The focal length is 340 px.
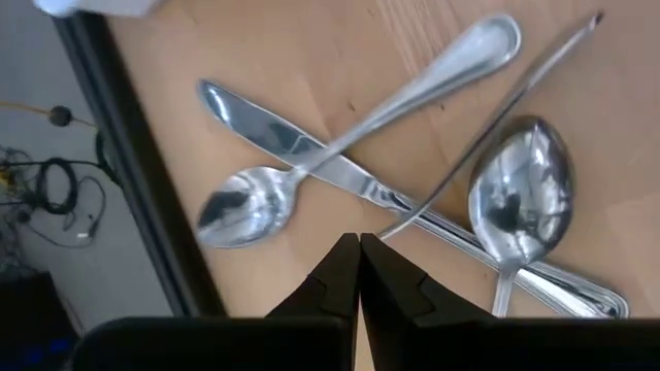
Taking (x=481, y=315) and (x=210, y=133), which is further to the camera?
(x=210, y=133)

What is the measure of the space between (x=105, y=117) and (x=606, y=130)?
0.26 m

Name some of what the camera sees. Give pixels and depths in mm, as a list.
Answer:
- knife (298, 149): 178 mm
- spoon (350, 139): 165 mm

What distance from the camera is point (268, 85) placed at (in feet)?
0.59

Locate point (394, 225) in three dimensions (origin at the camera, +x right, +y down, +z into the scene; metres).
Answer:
(0.031, 0.018, 0.166)

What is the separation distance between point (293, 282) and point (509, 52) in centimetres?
15.8

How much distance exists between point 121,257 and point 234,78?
1718 millimetres

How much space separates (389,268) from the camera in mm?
76

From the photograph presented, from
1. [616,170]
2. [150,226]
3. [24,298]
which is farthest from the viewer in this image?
[24,298]

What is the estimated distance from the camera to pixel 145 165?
212mm

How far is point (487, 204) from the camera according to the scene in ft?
0.47

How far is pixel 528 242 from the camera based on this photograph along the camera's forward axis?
140 millimetres

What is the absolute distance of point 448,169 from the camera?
0.15 m

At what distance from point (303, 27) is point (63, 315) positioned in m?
2.31

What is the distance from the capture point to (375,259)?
0.08m

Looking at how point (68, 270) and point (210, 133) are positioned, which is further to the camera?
point (68, 270)

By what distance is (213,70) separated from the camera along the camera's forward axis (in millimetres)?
192

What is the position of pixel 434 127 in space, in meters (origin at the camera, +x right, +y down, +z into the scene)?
(0.047, -0.028, 0.153)
